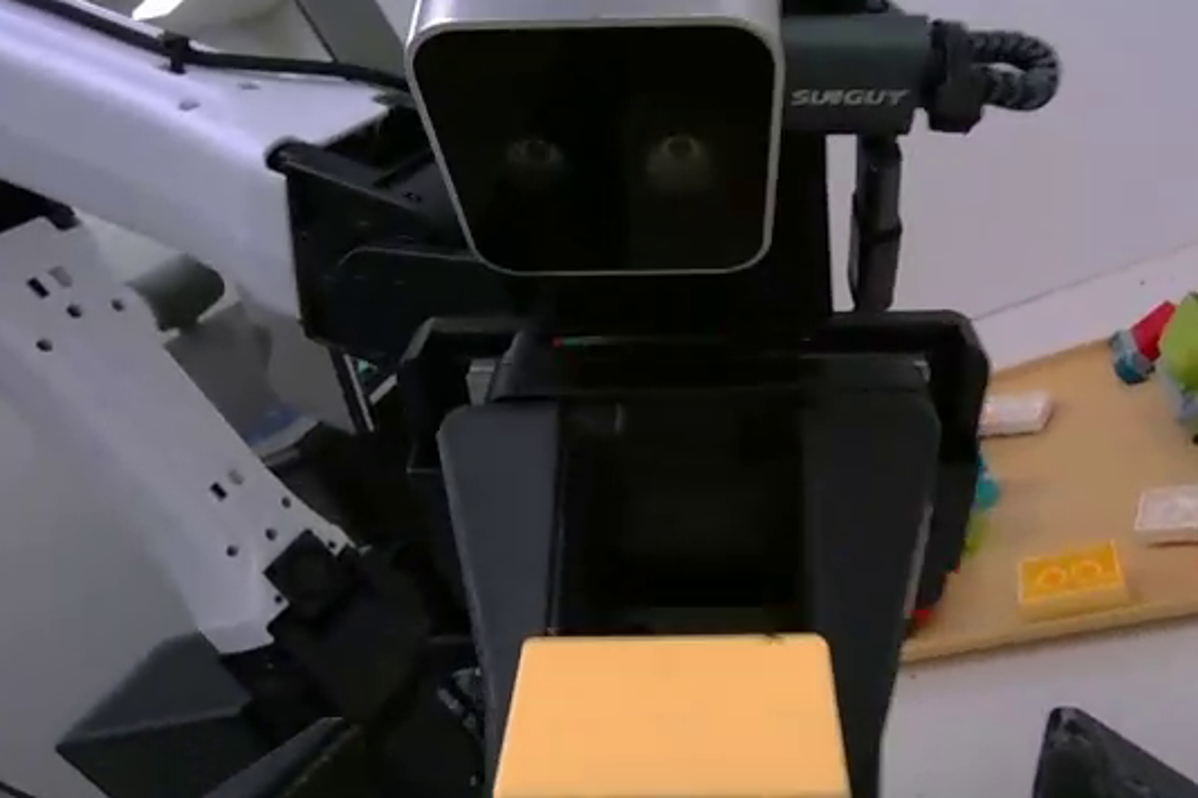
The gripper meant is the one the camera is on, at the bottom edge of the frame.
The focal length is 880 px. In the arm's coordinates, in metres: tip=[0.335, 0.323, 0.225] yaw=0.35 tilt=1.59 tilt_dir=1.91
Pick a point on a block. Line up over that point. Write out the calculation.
Block: pixel (676, 756)
Where the gripper would land: (700, 762)
Gap right in the image ≈ 0.003 m
Gap up in the image ≈ -0.011 m
Image right, in the arm's axes = (cos(yaw), sin(yaw)) = (cos(0.35), sin(0.35)) = (0.939, 0.343)
Image up, in the arm's axes = (-sin(yaw), cos(yaw)) = (-0.343, 0.939)
Move = gap right × image right + gap up × image up = 0.003 × (0.939, 0.343) + (-0.011) × (-0.343, 0.939) = (0.007, -0.009) m
New position = tip + move = (0.335, 0.323) + (0.007, -0.009) = (0.342, 0.314) m
Length of the move = √(0.007² + (-0.009)²) = 0.011 m
Already lined up (within 0.02 m)? 0.011 < 0.02, so yes
